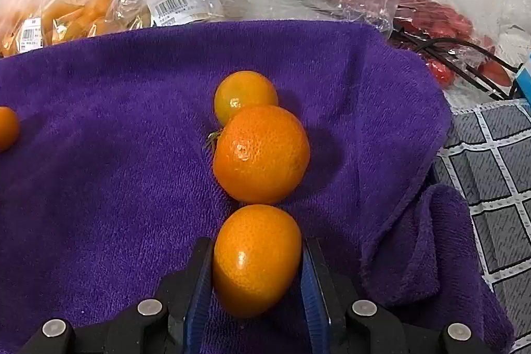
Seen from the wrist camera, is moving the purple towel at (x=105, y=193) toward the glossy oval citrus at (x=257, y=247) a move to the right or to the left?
Right

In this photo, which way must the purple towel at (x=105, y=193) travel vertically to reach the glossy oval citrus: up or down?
Down

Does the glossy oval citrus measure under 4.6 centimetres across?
Yes

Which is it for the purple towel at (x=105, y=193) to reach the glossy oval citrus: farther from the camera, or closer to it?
Closer

